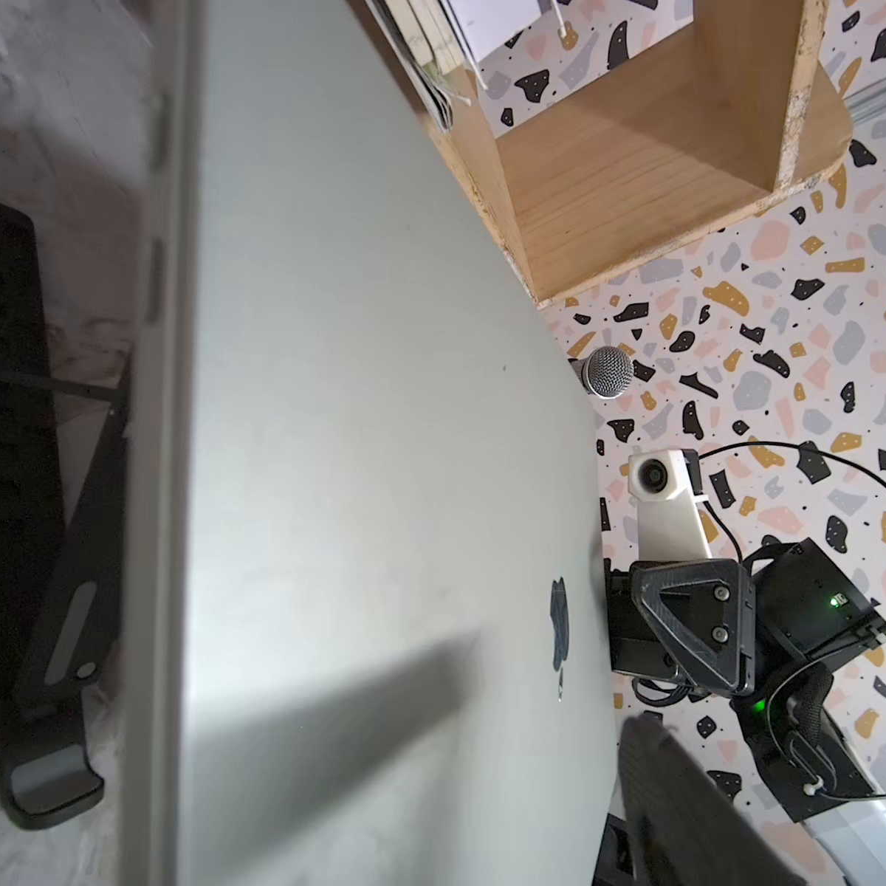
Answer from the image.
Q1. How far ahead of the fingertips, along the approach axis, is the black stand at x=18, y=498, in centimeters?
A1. 13.3 centimetres

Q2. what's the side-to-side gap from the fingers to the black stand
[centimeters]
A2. left by 20.7 centimetres

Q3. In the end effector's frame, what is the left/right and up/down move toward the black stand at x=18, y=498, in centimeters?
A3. left by 20.7 centimetres, down by 2.8 centimetres

